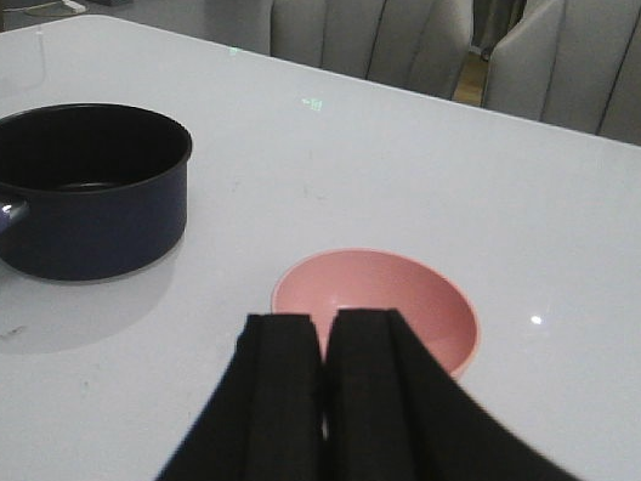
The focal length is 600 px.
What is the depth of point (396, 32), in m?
1.405
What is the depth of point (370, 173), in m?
0.691
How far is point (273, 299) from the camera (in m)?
0.387
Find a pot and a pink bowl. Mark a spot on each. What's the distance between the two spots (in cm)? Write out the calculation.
Pot: at (83, 201), depth: about 43.1 cm
Pink bowl: at (330, 281), depth: about 44.0 cm
Difference across the image: about 18.8 cm
Depth difference = 44.0 - 43.1 = 0.9 cm
Straight-line distance = sqrt(difference across the image^2 + depth difference^2) = sqrt(18.8^2 + 0.9^2) = 18.8 cm
